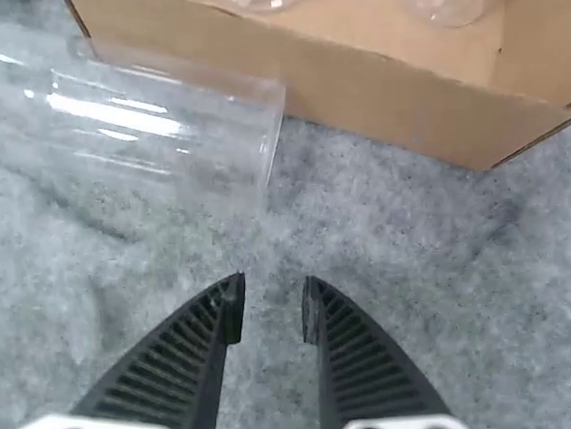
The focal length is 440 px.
the point at x=381, y=355 or the point at x=98, y=335 nearer camera: the point at x=381, y=355
the point at x=525, y=314 camera range: 15.5 cm
Distance (the point at x=381, y=355, the point at x=60, y=404): 10.8 cm
